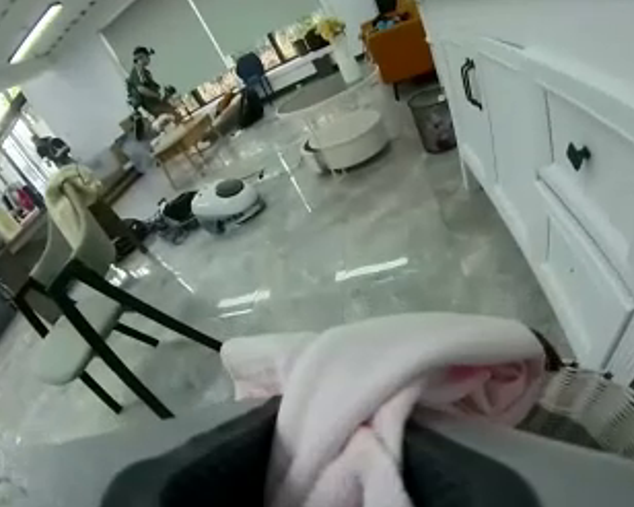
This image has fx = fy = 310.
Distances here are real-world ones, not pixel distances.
Question: Work out how far the point at column 182, row 66 is from the point at column 385, row 122.
Answer: Around 4.13 meters

Question: Work out how far the point at column 62, row 79 is from the point at column 420, row 126.
Answer: Around 5.98 meters

Question: Work out how far the point at column 447, row 75 is from the point at column 445, row 246.
Answer: Around 0.57 meters

Question: Compared with the point at column 62, row 79, is the point at column 447, row 75 farther from the camera? (Y/N)
Answer: N

Question: Say the depth of the point at column 182, row 66.
Answer: Around 4.39 meters

Question: How much distance separates the camera from the point at column 420, row 126?
Answer: Around 1.48 meters

Question: For the point at column 445, row 246 and the point at column 227, row 324, whose distance to the camera is larger?
Answer: The point at column 227, row 324

Question: distance camera the point at column 385, row 122
Answer: Around 2.06 meters

